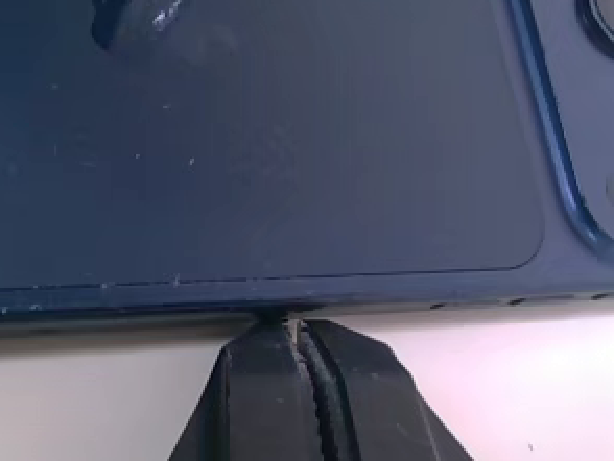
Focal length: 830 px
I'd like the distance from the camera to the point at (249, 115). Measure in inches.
~4 in
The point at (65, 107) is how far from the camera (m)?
~0.09 m
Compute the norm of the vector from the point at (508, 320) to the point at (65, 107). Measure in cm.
~7 cm
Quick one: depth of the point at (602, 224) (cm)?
~13 cm
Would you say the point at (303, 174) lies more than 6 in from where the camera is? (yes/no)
no
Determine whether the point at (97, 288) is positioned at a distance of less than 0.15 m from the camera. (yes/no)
yes
